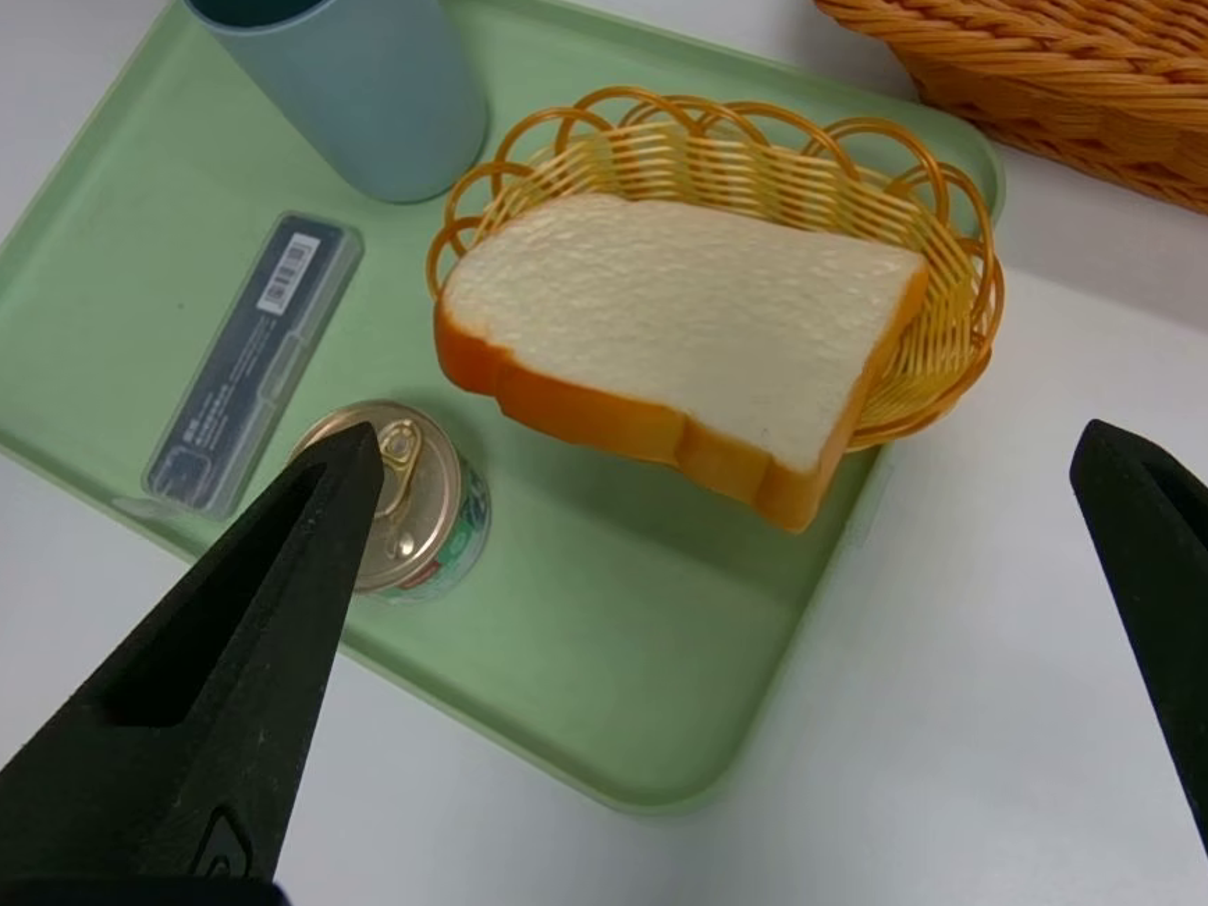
Tell me which of the bread slice and the green tray is more distant from the lens. Answer: green tray
Tell me which of the grey case and the blue-grey cup is more distant from the lens. Answer: grey case
the depth at the tin can in centimetres? Digits only. Answer: 29.4
Measured side to side, is the grey case larger than 6 cm? Answer yes or no. Answer: no
please estimate depth for the small round wicker dish
Report lengths in centimetres. Digits only. Answer: 27.9
